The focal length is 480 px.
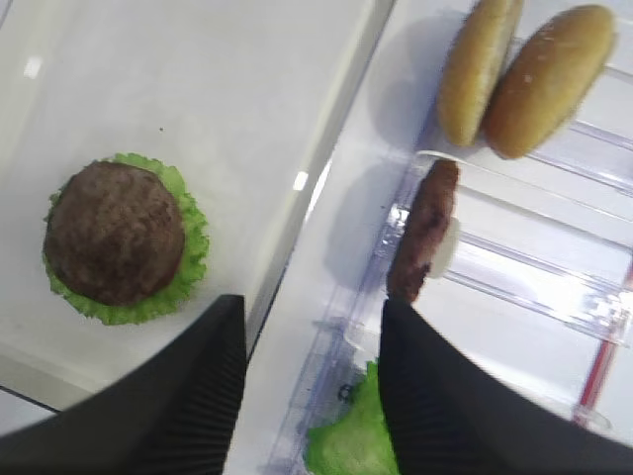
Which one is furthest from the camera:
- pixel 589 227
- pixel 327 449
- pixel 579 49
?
pixel 589 227

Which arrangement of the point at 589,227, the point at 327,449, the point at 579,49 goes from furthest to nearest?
the point at 589,227
the point at 327,449
the point at 579,49

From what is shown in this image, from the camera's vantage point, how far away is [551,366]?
1.089ft

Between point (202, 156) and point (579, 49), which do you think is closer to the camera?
point (579, 49)

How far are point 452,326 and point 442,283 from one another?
3.0 centimetres

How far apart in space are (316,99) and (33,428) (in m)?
0.308

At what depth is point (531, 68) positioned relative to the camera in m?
0.253

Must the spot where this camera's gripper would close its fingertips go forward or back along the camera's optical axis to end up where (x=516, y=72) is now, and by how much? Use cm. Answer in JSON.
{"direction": "forward", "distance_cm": 13.9}

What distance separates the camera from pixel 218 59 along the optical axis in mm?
349

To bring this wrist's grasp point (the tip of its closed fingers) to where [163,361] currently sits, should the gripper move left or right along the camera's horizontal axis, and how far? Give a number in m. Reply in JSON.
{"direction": "left", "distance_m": 0.026}

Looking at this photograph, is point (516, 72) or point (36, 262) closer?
point (516, 72)

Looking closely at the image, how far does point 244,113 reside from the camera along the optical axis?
1.137ft

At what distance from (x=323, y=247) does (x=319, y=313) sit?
46 mm

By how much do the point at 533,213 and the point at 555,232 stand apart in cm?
1.9

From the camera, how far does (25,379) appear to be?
0.349 m

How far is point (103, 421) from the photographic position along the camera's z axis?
6.3cm

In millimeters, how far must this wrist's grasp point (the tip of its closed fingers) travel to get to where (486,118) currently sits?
204

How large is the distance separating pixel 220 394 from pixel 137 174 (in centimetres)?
24.3

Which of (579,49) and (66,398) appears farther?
(66,398)

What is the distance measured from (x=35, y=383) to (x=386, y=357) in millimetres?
331

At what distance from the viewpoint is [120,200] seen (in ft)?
1.010

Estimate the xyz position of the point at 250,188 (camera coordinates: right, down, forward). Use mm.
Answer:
(-49, -24, 345)

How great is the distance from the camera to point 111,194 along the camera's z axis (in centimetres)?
30.9

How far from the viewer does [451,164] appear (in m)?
0.270

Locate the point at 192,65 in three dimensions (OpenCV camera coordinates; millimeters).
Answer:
(-91, -113, 350)

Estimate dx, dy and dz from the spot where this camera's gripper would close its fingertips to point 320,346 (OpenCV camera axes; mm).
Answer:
(2, 63, 219)

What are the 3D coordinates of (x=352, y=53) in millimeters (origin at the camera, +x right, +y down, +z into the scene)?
(24, -120, 344)
